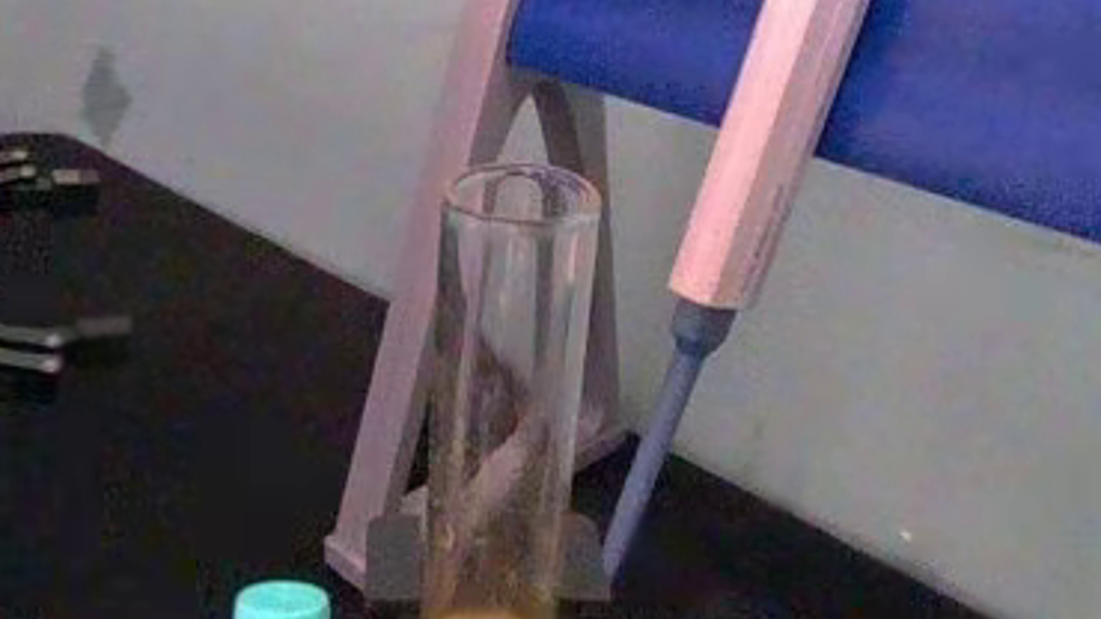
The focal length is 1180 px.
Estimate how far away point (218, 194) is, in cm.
79.2
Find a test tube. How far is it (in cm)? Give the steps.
Pixel: (477, 453)
Edges: (429, 470), (568, 482)
Size in the image = sqrt((568 - 429)**2 + (482 - 470)**2) = 140 px
Real size ~ 1.6 cm
Depth = focal length * real size / size in the image = 1180 * 1.6 / 140 = 13.5 cm
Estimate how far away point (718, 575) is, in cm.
46.9
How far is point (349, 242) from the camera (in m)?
0.703
